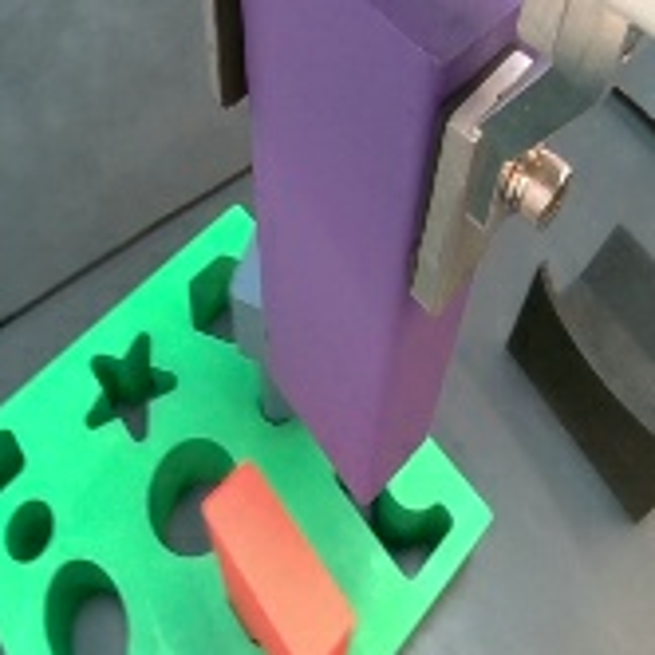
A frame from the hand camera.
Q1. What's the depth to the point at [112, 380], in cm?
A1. roughly 40.1 centimeters

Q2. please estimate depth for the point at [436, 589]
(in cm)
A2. roughly 33.4 centimeters

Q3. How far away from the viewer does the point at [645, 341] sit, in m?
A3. roughly 0.450 meters

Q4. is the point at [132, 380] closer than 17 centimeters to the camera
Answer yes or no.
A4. no

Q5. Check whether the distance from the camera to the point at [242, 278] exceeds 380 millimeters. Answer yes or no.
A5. no

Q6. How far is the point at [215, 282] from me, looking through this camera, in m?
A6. roughly 0.428 meters

